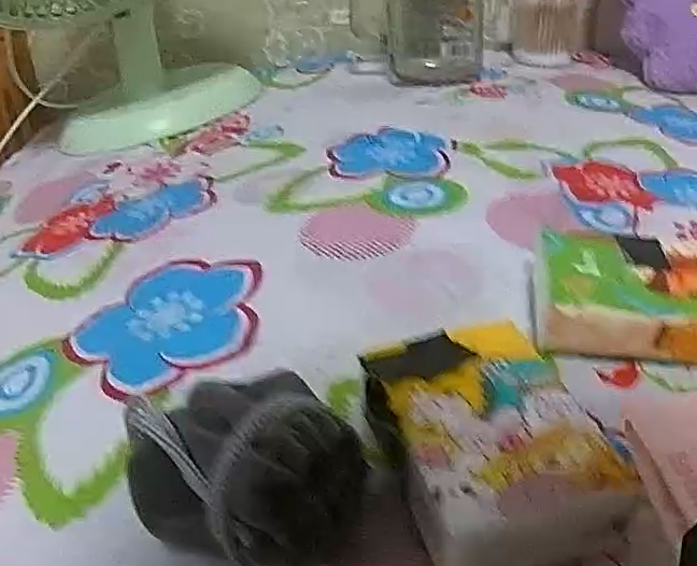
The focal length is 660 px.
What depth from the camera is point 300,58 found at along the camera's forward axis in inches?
25.55

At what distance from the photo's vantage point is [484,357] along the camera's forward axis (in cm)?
18.4

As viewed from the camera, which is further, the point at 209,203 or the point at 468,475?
the point at 209,203

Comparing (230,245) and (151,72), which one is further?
(151,72)

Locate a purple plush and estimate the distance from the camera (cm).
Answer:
(685,3), 49.5 cm

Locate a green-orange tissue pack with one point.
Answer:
(637, 299)

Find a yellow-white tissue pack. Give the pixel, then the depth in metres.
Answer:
[502, 444], 0.154 metres

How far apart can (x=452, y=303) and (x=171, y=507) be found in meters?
0.137

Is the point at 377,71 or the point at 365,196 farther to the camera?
the point at 377,71

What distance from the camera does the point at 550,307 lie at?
209 mm

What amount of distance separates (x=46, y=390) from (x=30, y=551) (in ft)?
0.261

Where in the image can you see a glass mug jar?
(435, 3)

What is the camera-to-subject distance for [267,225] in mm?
328

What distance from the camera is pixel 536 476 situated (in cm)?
14.4

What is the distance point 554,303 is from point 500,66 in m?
0.431

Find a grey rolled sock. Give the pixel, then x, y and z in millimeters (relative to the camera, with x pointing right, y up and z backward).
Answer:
[250,477], at (-23, -42, -143)

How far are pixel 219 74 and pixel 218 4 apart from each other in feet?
0.381

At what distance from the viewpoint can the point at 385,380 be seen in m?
0.178

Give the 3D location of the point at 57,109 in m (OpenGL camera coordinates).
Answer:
(-0.305, 0.201, -0.641)

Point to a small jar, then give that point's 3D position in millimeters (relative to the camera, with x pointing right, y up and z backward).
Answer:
(548, 19), at (165, 250, -554)

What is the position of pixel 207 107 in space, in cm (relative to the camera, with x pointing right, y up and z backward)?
(-11.3, 14.4, -50.7)

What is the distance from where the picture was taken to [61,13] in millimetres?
409

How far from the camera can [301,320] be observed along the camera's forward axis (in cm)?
25.4
